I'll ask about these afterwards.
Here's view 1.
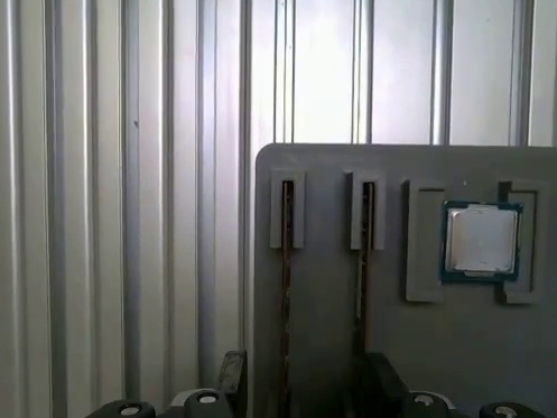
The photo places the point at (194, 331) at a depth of 0.229 m.
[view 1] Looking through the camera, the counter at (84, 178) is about 0.230 m away.
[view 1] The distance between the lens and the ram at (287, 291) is 0.219 m.
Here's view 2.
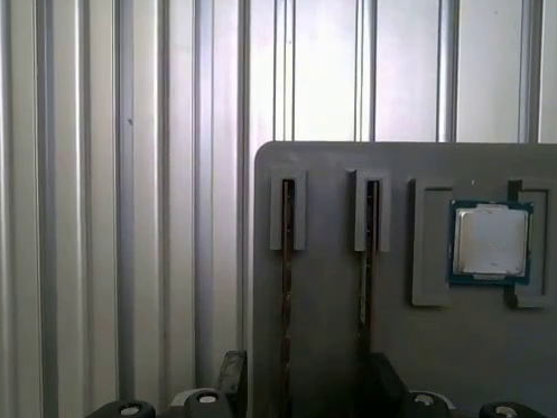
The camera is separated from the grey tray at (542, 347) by 0.208 m.
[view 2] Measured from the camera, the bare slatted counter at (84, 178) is 0.222 m away.
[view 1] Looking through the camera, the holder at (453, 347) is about 0.219 m away.
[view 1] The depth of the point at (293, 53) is 0.227 m.
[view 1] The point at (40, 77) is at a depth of 0.230 m.
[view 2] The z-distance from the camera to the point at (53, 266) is 0.223 m.
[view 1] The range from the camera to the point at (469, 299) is 0.218 m.
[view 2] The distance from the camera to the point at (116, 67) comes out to 0.221 m.
